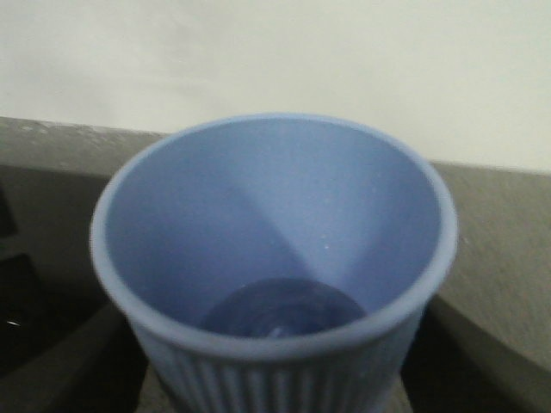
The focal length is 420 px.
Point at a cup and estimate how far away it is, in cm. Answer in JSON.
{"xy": [244, 215], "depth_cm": 12.9}
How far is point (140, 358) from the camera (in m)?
0.10
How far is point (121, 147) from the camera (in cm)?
40.3
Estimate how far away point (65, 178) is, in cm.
34.7
